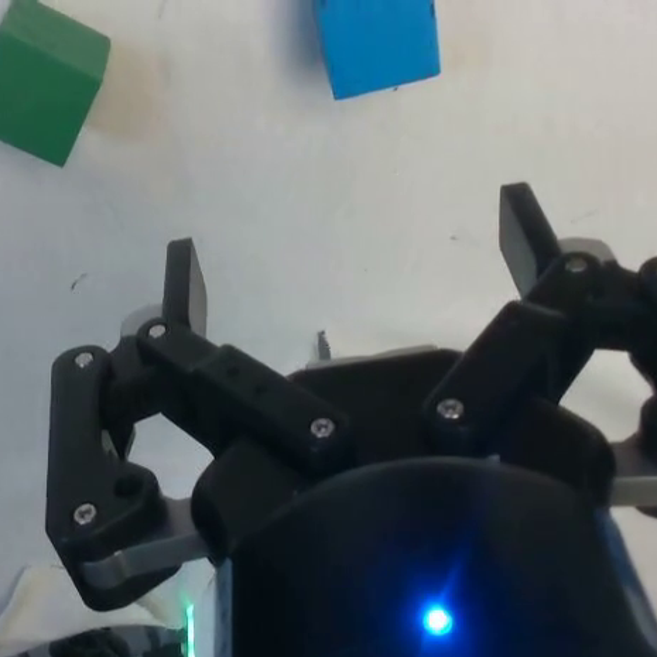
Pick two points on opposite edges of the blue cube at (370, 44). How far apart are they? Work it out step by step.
True size ≈ 5.0 cm
Endpoints: (322, 50), (437, 38)
Size in the image = √((437 − 322)² + (50 − 38)²) = 116 px
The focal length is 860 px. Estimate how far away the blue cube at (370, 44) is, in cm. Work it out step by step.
Distance from the camera = focal length × true size ÷ size in the image = 860 × 5.0 ÷ 116 = 37.1 cm
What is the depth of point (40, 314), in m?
0.534
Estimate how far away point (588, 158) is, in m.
0.476
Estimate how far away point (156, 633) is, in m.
0.746
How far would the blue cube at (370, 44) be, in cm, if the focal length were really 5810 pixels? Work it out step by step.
Distance from the camera = focal length × true size ÷ size in the image = 5810 × 5.0 ÷ 116 = 250.4 cm
